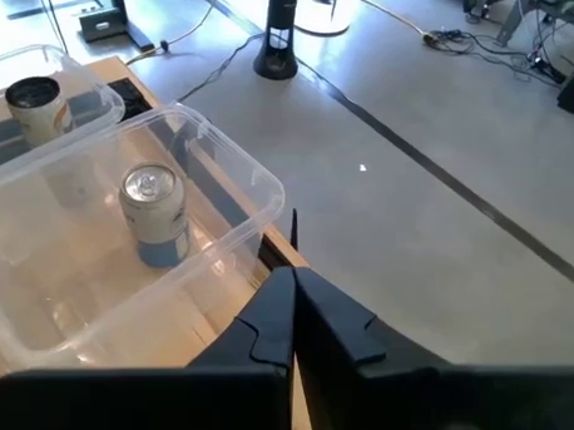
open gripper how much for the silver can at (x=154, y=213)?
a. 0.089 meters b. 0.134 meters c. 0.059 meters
c
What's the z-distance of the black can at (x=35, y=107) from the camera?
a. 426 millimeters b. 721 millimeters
a
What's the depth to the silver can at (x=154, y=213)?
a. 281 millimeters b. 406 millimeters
b
